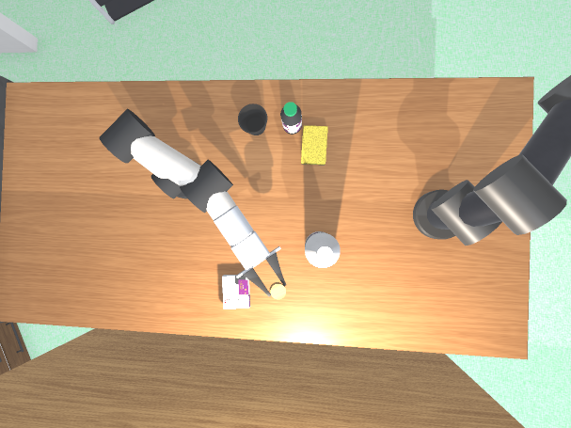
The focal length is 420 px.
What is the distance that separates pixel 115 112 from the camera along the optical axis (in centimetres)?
113.2

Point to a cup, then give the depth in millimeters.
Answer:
(253,118), 1110 millimeters

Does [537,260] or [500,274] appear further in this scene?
[537,260]

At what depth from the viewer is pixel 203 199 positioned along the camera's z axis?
0.871m

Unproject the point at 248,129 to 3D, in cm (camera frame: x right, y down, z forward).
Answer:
(-10.1, -22.7, 110.9)

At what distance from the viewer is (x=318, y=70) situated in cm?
201.0

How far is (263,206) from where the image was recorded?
3.631 ft

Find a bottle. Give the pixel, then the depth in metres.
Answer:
(292, 118), 0.975 metres

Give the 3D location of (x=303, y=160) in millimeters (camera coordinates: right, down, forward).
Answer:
(43, -138, 1078)

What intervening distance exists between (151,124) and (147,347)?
2.857 feet

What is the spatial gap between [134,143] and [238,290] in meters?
0.455

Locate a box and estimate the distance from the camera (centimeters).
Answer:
(235,292), 107.5 centimeters

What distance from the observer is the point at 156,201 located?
3.675ft

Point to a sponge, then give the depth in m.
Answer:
(314, 145), 1.078 m

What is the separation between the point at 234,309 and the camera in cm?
110.3

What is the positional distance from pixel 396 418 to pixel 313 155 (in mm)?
704

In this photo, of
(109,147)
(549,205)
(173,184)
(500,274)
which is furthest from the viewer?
(500,274)

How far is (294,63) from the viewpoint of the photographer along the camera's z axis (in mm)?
2015

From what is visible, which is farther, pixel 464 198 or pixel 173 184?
pixel 173 184

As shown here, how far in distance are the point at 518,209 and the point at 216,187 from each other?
0.549 m

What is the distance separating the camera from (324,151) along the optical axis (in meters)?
1.076
